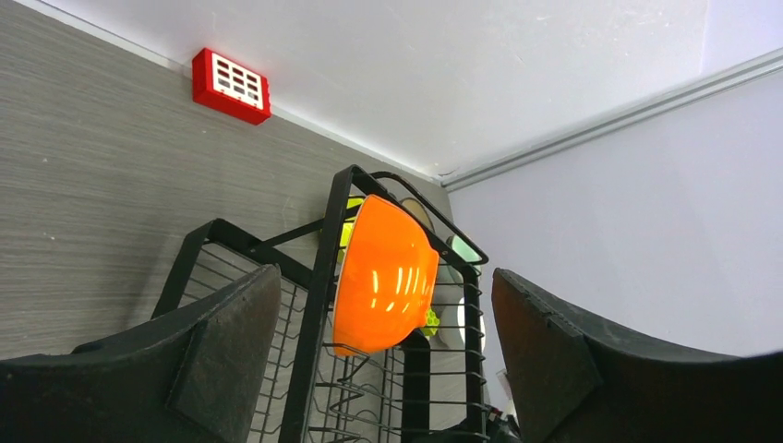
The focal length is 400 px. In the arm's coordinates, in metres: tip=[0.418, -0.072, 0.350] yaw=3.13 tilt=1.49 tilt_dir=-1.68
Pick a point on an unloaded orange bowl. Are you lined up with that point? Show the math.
Unloaded orange bowl: pixel (390, 263)
Going straight down, the gripper lands at: (65, 381)
Error right in the picture ≈ 0.074 m
Error up in the picture ≈ 0.051 m
Picture right, in the arm's axes = (cos(yaw), sin(yaw)) = (cos(3.13), sin(3.13)) = (-1.000, 0.012)
Picture up, in the arm's axes = (-sin(yaw), cos(yaw)) = (-0.012, -1.000)
Move = error right × picture right + error up × picture up = 0.074 × (-1.000, 0.012) + 0.051 × (-0.012, -1.000) = (-0.075, -0.050) m
Goal = tip + move = (0.418, -0.072) + (-0.075, -0.050) = (0.343, -0.122) m
Length of the move = √((-0.075)² + (-0.050)²) = 0.090 m
Lined up (within 0.02 m)? 0.090 ≥ 0.02, so no
